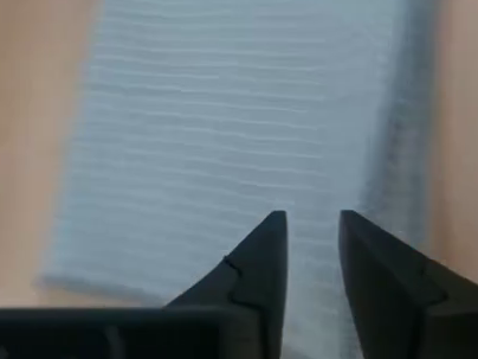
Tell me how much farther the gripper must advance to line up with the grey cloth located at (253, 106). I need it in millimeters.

around 89 millimetres

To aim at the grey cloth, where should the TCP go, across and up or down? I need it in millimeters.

left 23 millimetres, up 18 millimetres

